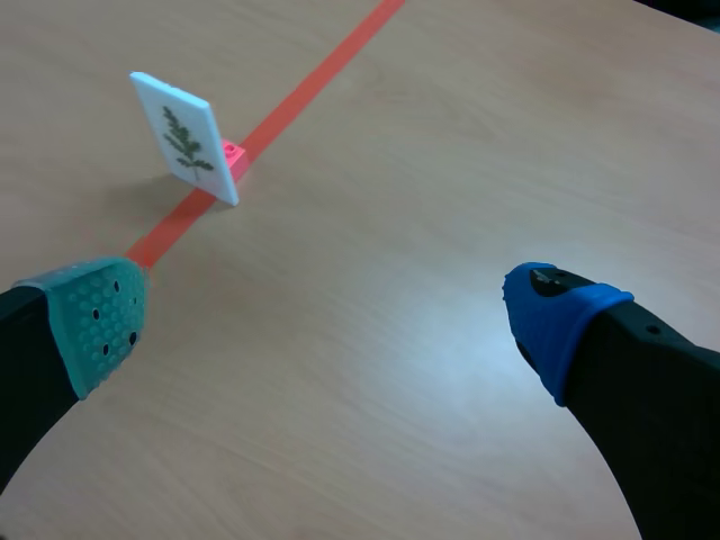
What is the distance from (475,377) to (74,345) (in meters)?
0.25

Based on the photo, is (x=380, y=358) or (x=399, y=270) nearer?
(x=380, y=358)

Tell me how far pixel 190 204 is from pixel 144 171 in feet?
0.16

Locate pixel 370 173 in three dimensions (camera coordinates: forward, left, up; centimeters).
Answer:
(35.8, -0.3, 7.6)

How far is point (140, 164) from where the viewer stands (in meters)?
0.34

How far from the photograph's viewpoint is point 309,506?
252mm

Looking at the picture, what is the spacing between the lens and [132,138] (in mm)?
351

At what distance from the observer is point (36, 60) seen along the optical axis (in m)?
0.38

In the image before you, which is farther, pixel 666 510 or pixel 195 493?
pixel 195 493

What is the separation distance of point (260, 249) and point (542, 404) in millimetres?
222

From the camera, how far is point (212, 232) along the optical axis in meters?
0.32

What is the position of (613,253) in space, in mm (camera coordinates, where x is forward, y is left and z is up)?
(348, -197, 11)

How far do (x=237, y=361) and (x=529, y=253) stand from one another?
0.749 ft

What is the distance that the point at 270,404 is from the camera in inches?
10.79

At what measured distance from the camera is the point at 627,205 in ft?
1.22

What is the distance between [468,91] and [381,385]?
0.932 ft

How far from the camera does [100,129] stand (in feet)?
1.16

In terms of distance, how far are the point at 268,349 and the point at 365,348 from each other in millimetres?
64

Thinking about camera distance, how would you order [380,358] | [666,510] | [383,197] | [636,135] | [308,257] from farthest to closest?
[636,135], [383,197], [308,257], [380,358], [666,510]

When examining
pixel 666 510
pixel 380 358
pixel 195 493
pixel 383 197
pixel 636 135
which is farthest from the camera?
pixel 636 135

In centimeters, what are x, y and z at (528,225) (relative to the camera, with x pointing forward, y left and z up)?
(35.1, -12.9, 3.4)

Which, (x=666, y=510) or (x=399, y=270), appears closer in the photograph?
(x=666, y=510)

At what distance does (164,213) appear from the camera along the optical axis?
325 millimetres
